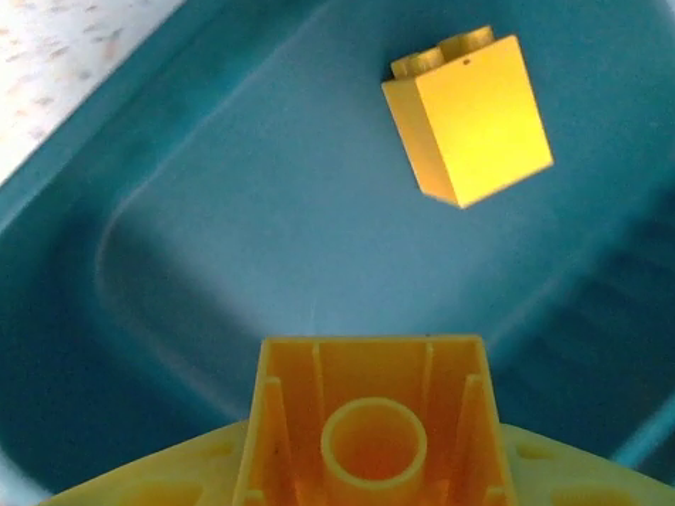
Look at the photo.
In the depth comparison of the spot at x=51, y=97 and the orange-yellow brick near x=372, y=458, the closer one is the orange-yellow brick near x=372, y=458.
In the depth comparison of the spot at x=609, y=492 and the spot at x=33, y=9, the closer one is the spot at x=609, y=492.
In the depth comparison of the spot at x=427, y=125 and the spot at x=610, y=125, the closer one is the spot at x=427, y=125.
